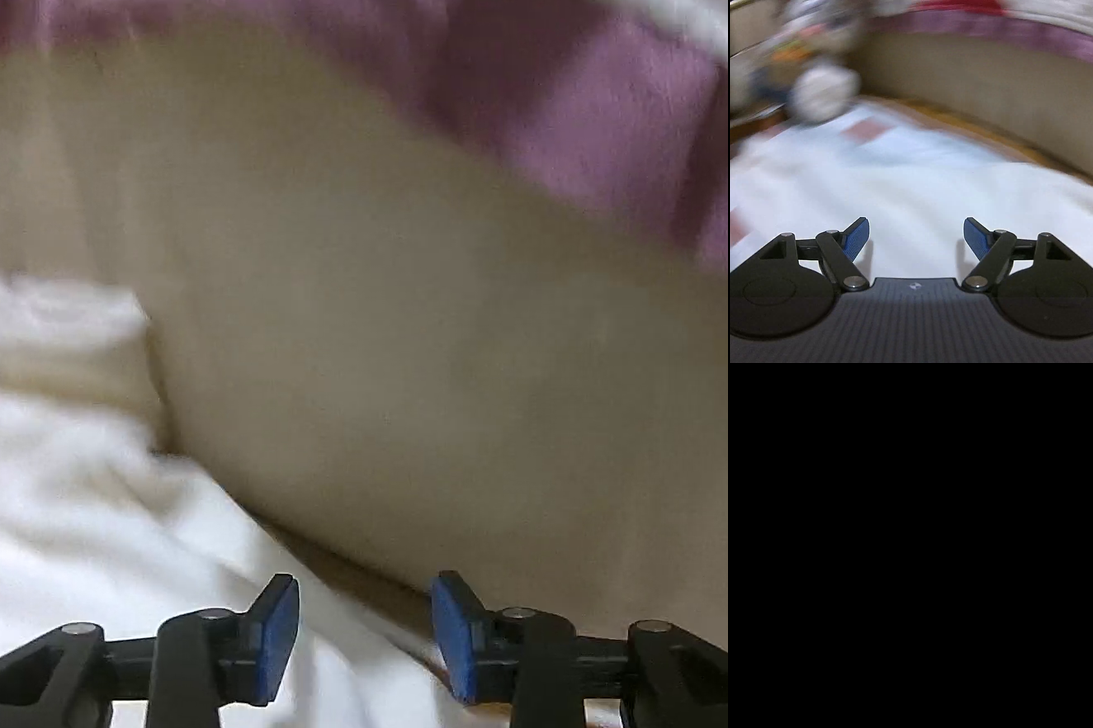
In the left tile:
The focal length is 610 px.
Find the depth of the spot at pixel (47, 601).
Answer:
18.2cm
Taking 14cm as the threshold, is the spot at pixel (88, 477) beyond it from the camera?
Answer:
yes
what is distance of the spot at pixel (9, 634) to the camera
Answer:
16.9cm
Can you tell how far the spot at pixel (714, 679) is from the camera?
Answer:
7.0cm
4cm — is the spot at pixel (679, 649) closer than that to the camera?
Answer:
no
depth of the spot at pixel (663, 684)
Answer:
6.8cm
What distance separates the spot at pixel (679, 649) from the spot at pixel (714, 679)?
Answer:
0.8cm
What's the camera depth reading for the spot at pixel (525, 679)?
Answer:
7.4cm
